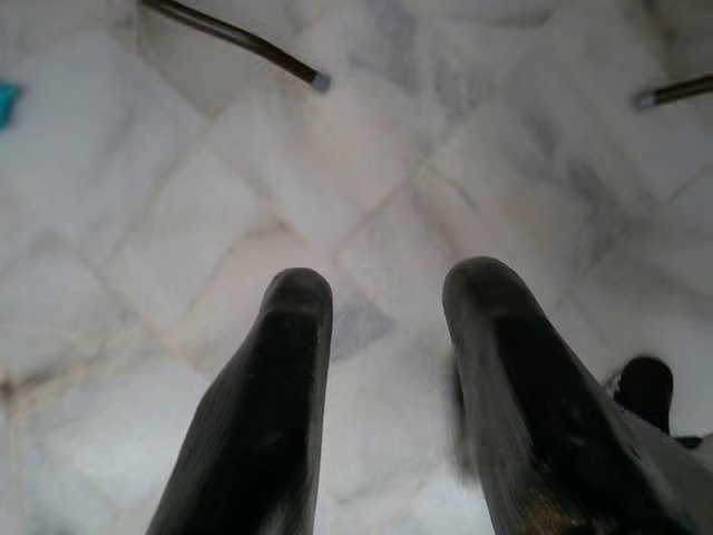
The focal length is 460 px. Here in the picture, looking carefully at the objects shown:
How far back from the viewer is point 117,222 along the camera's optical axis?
0.706 metres

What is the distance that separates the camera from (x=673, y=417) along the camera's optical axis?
2.060 ft

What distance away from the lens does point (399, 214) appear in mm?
668

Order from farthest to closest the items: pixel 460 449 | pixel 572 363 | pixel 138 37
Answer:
pixel 138 37 > pixel 460 449 > pixel 572 363

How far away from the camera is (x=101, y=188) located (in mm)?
716

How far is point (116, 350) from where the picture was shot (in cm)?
69.5

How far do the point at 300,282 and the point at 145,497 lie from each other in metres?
0.745

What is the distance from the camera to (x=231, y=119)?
2.280 feet

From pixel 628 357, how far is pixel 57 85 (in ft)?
3.296

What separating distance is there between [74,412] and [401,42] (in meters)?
0.750

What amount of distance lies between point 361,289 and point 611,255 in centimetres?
35.9

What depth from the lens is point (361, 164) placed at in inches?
26.60

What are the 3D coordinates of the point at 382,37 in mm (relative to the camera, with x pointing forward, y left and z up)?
(685, -41, 351)

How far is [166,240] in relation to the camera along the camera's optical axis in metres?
0.696

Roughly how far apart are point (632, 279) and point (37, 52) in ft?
3.422

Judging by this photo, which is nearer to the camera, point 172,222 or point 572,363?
point 572,363

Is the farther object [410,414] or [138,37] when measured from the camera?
[138,37]

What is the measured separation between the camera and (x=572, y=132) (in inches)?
25.85

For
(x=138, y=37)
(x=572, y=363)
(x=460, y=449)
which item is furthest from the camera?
(x=138, y=37)

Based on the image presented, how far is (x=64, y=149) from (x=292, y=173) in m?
0.387

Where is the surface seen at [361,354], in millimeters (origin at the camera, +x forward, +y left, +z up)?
(662, -9, -124)

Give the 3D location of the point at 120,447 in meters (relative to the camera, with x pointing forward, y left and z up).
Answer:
(0.689, 0.354, -0.268)
